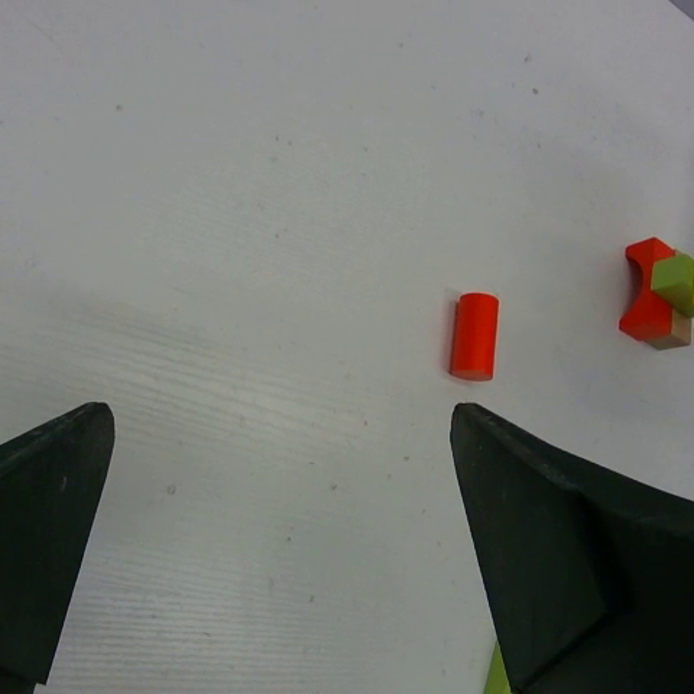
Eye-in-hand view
After swapping the positions of the red cylinder located at column 476, row 317 and the brown block located at column 681, row 326 in an editor, which side of the brown block located at column 681, row 326 is the red cylinder located at column 476, row 317 on, left or right? Answer: Right
Answer true or false: in the wrist camera view, the gripper is to the right of the red cylinder located at column 476, row 317. Answer: False
Starting from the centre of the picture, which direction leads away from the brown block located at column 681, row 326, right or left? Answer: Left
